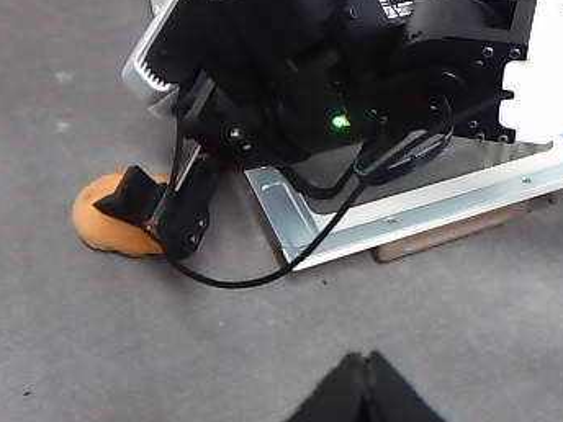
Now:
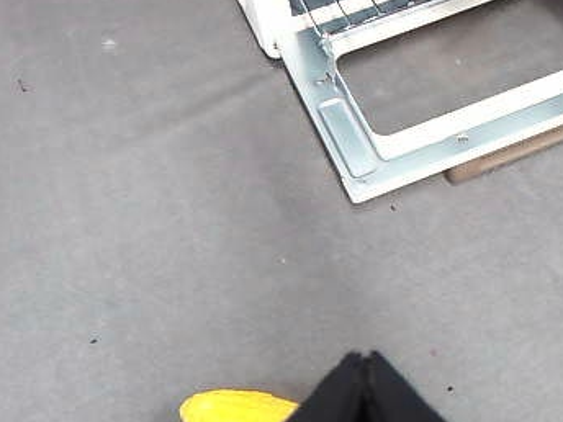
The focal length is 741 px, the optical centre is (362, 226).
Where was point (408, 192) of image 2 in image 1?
[339, 268]
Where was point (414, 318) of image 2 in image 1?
hidden
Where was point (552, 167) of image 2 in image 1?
[467, 254]
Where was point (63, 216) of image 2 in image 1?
[4, 276]
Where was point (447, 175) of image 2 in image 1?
[375, 255]
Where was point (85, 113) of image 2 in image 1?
[35, 184]
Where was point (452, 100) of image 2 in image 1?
[380, 194]
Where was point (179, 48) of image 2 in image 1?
[131, 133]
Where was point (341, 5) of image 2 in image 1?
hidden
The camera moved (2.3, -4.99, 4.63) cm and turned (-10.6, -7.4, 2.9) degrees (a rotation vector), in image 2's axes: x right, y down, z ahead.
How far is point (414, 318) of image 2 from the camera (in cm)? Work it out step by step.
In image 1: hidden, so can't triangulate
Depth ≈ 47.9 cm
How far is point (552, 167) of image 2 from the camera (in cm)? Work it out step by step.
In image 1: (467, 254)
Lens distortion: small
Corrected for the turn = (467, 254) rotated by (10.6, 7.4, -2.9) degrees = (567, 107)
Parallax in y = 107 − 167 = -60 px
Pixels from centre = 107 − 226 = -119 px
Depth = (focal length × move down − pixels from centre × move ahead) ÷ parallax = (741 × (-4.99) − (-119) × 4.63) ÷ (-60) = (-3697.59 − (-550.97)) ÷ (-60) = -3146.62 ÷ (-60) = 52.4 cm
